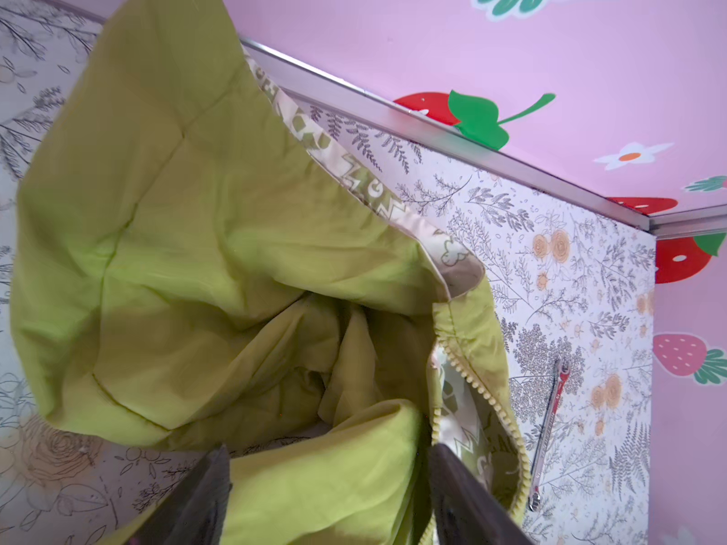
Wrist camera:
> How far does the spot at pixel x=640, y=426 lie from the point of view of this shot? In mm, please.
507 mm.
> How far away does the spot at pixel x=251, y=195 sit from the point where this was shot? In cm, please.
17.5 cm.
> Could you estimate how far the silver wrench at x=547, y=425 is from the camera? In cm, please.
38.4 cm.
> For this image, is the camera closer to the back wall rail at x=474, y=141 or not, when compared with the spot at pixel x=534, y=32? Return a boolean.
False
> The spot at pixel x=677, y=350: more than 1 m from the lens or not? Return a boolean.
False
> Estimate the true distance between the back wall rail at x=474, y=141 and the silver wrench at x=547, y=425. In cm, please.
32.5 cm.
